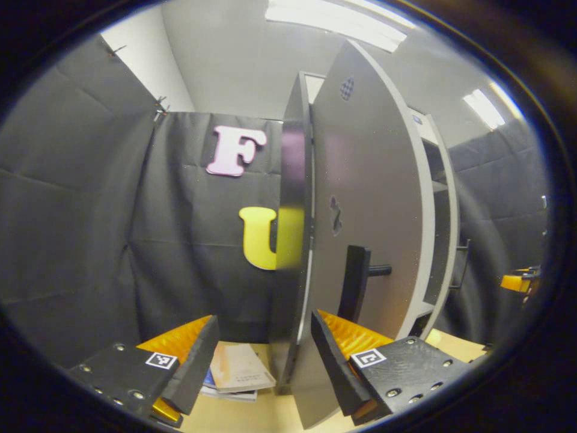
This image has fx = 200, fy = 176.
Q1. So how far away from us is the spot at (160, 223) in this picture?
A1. 672 mm

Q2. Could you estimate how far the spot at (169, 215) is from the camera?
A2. 696 mm

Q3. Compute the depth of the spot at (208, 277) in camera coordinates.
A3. 716 mm

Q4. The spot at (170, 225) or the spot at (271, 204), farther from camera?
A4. the spot at (271, 204)

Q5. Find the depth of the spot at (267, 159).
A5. 928 mm

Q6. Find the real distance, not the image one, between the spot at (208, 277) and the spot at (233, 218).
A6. 311 mm

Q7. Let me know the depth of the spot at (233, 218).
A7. 809 mm

